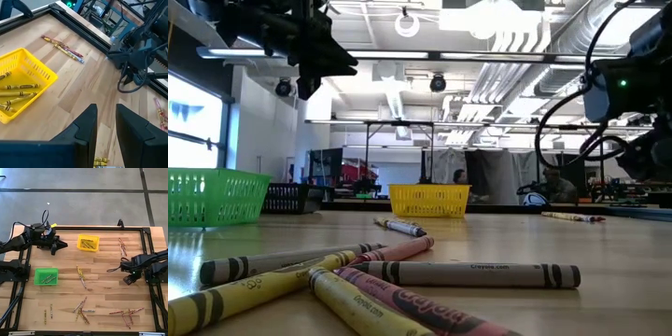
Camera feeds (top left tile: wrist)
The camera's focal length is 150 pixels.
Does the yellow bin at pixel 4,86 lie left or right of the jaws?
left
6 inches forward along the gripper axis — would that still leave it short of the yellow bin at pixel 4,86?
yes
